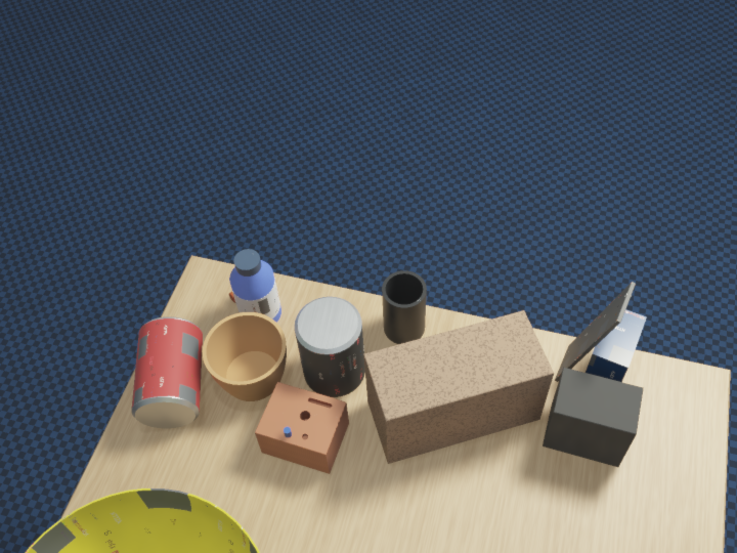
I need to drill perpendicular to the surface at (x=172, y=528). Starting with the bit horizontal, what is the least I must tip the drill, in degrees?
28 deg.
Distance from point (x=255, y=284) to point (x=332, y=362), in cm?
13.9 cm.
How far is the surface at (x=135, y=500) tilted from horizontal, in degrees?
84 deg.
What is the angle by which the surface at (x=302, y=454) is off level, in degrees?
90 deg.
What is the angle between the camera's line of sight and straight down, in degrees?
35 deg.
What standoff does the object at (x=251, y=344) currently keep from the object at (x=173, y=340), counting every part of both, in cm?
1.1 cm.
